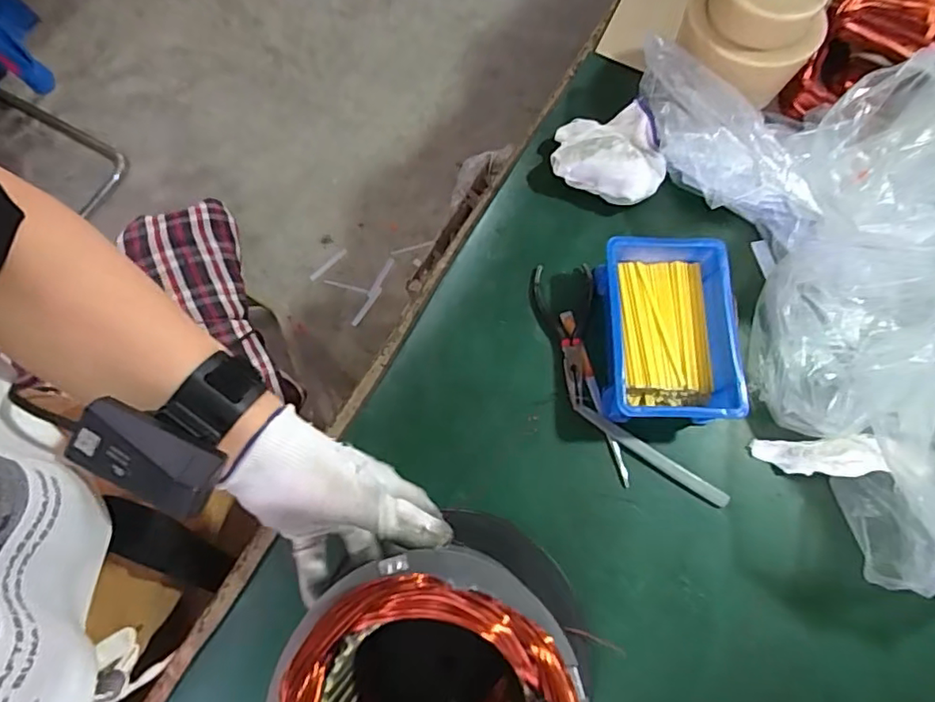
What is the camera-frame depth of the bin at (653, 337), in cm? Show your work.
Edge pixels: (670, 238), (670, 418)
Actual span parallel to the image plane ≈ 14.7 cm
Span in pixels = 418 − 238 = 180 px
Focal length ≈ 560 px
Depth = focal length × actual span / span in pixels = 560 × 14.7 / 180 = 45.7 cm
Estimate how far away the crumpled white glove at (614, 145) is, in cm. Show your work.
Edge pixels: (551, 169), (654, 136)
Actual span parallel to the image plane ≈ 10.1 cm
Span in pixels = √((654 − 551)² + (169 − 136)²) = 108 px
Depth = focal length × actual span / span in pixels = 560 × 10.1 / 108 = 52.4 cm
